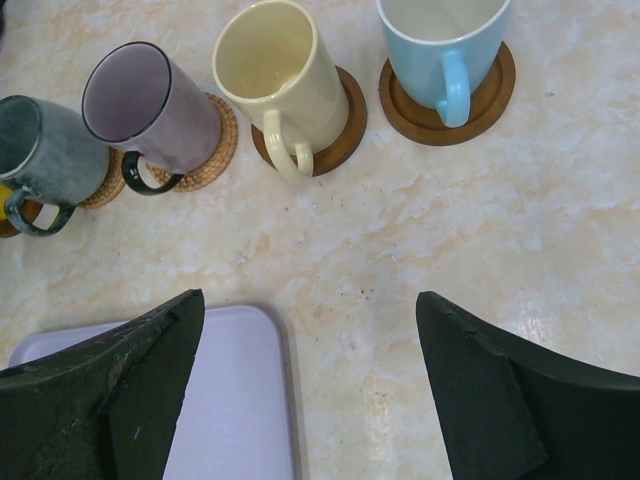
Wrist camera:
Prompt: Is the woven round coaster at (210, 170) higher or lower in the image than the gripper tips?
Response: higher

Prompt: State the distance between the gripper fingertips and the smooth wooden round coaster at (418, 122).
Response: 23.1 cm

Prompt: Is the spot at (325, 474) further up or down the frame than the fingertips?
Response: down

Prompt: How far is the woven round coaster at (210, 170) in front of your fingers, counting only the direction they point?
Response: 22.0 cm

